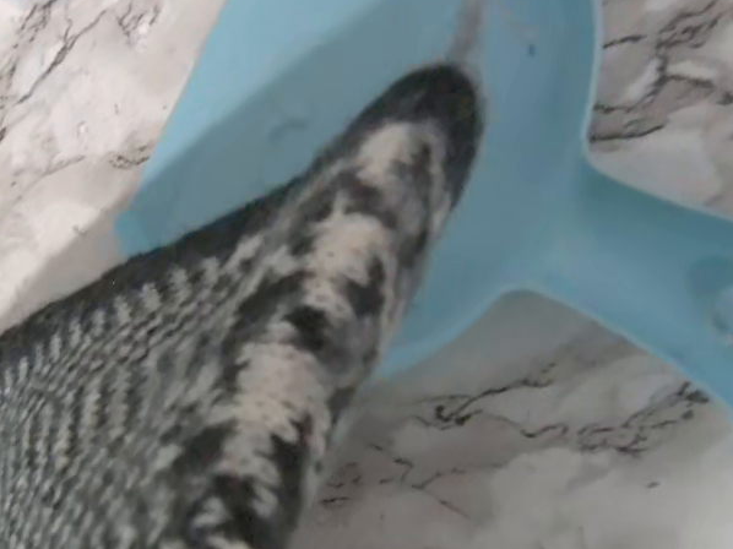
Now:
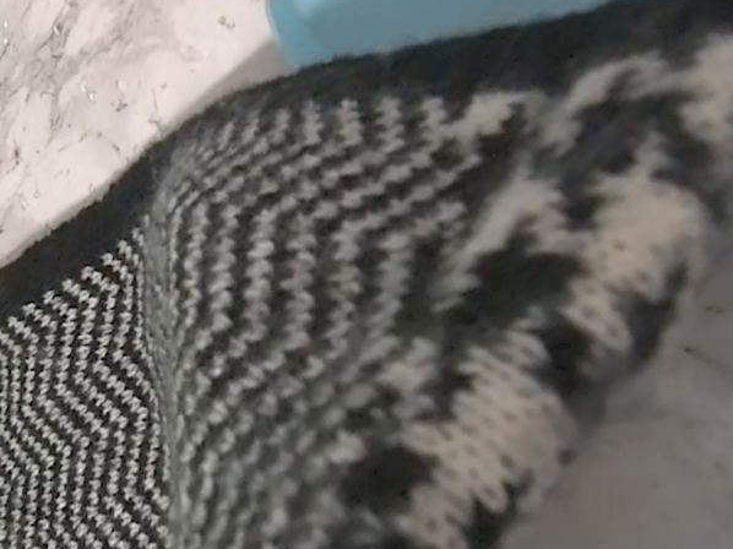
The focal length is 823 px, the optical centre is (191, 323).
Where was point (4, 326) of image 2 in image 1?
out of view
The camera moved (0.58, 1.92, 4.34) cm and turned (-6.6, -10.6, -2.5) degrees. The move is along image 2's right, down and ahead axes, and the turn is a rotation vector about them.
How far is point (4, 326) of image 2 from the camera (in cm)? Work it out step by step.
In image 1: out of view, so can't triangulate
Depth ≈ 30.4 cm
